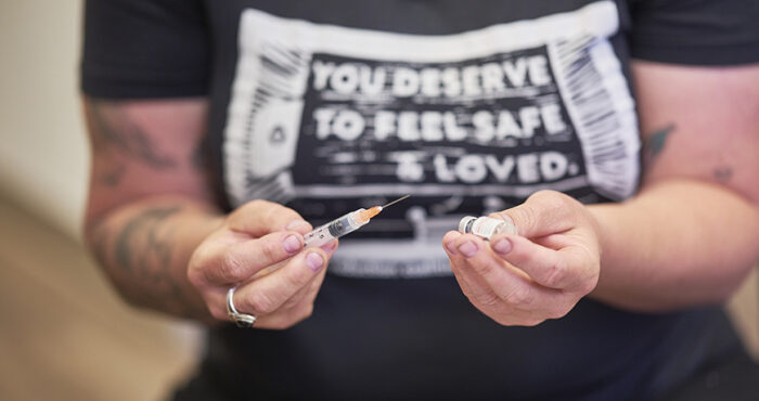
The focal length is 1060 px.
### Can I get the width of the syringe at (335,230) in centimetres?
Roughly 1.0 centimetres

